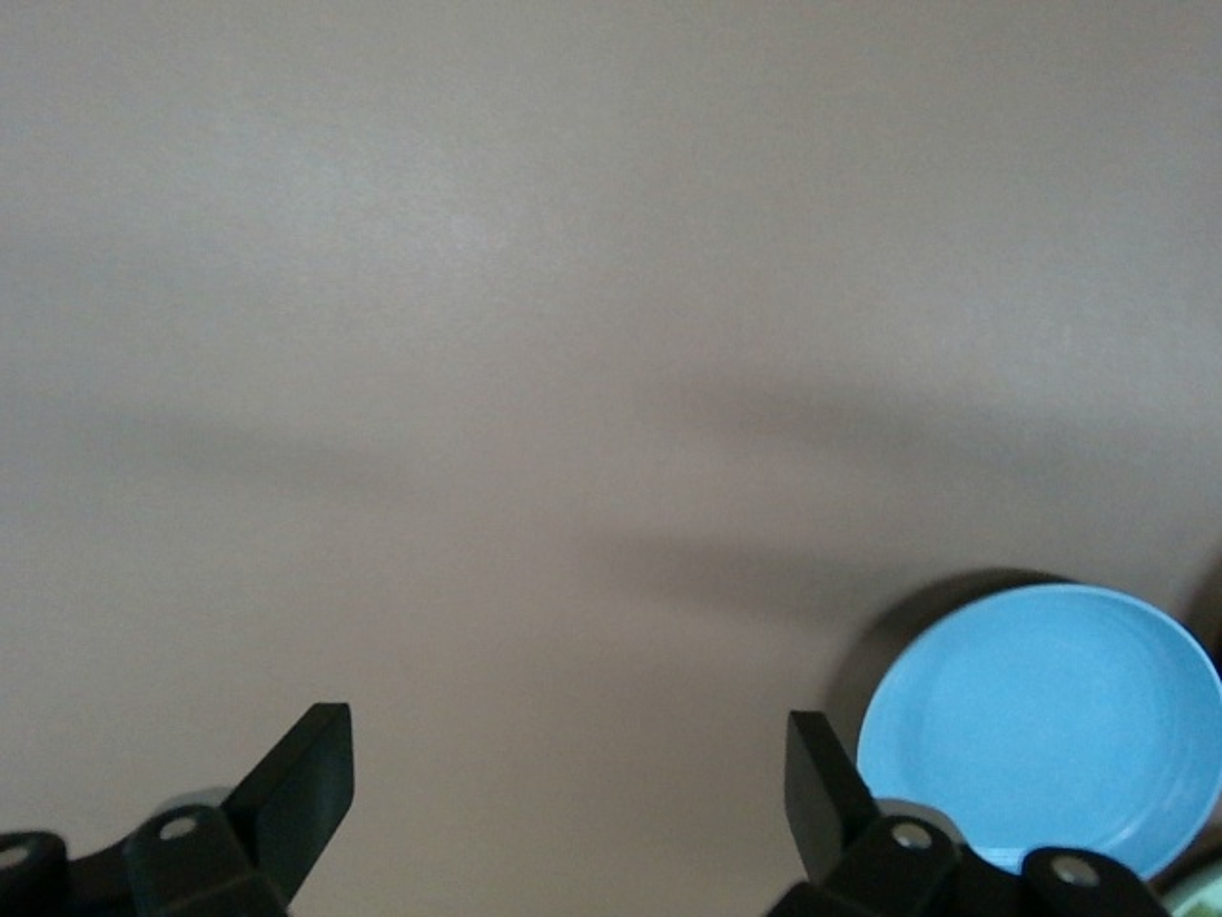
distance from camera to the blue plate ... 41.2 centimetres
